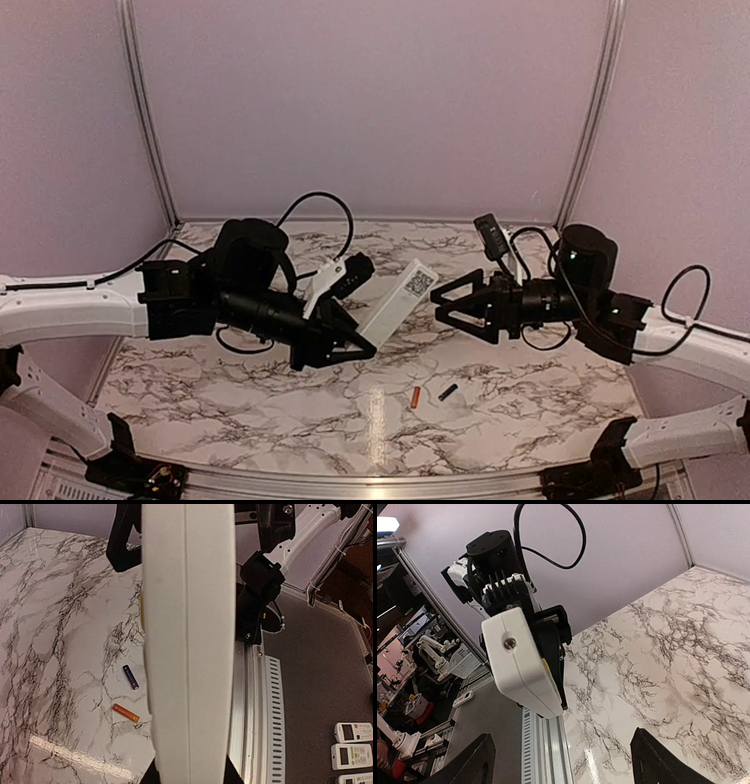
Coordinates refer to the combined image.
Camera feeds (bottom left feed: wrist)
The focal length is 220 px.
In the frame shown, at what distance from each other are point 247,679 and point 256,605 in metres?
0.17

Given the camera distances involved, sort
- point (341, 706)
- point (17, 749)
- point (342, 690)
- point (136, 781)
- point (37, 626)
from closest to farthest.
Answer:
point (136, 781), point (17, 749), point (37, 626), point (341, 706), point (342, 690)

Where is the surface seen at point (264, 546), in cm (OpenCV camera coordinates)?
(3.4, -4.2, 8.5)

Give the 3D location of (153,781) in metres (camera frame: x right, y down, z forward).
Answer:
(-0.012, 0.049, 0.069)

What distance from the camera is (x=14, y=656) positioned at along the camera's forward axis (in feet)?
1.03

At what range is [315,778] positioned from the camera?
1.013ft

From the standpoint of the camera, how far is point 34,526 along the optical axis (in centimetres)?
60.5

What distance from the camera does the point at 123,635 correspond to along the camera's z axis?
0.40 metres

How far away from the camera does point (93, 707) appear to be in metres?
0.31

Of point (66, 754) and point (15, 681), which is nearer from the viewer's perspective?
point (66, 754)

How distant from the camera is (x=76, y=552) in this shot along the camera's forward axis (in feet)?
1.70

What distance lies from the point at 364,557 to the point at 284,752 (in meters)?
2.07

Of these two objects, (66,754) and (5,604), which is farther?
(5,604)

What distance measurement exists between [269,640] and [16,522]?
0.87 metres

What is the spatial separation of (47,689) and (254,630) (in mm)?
421

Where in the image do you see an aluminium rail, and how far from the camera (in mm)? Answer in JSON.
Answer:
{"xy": [247, 697], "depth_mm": 384}

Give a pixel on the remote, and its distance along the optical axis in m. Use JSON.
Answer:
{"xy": [354, 732], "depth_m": 0.361}

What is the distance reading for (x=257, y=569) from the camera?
410 mm

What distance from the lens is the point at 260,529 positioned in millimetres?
79
